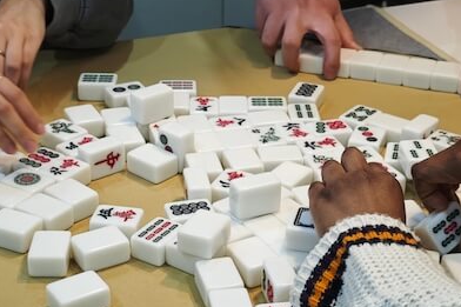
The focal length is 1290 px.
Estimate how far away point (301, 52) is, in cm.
139.2
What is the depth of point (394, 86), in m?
1.355
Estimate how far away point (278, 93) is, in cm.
134.2
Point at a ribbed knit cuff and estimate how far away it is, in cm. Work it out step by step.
Location: (335, 258)
Endpoints: (292, 305), (389, 217)
Size in pixels = sqrt((389 - 292)^2 + (305 - 217)^2) = 131 px
Real size ≈ 10.1 cm
Distance from the camera = focal length * real size / size in pixels = 1290 * 10.1 / 131 = 99.5 cm
